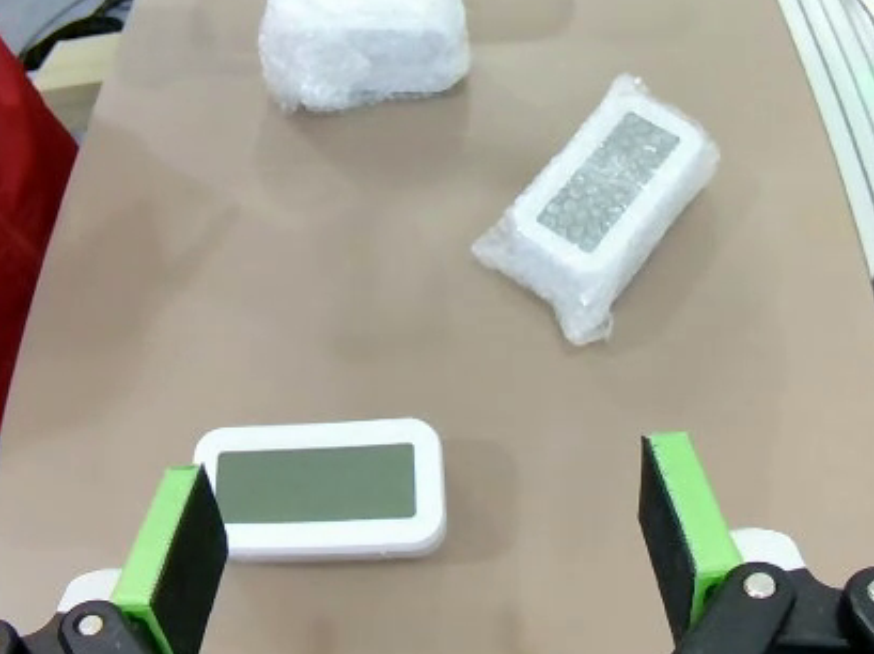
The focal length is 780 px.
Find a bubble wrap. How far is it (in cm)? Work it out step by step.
Location: (362, 37)
Opposite edges: (261, 51), (465, 27)
Apparent size = √((465 - 261)² + (51 - 27)²) = 205 px
Actual size ≈ 14.8 cm
Depth = focal length × actual size / apparent size = 780 × 14.8 / 205 = 56.3 cm
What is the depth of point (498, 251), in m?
0.48
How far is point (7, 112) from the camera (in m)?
0.60
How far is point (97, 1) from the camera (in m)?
2.12
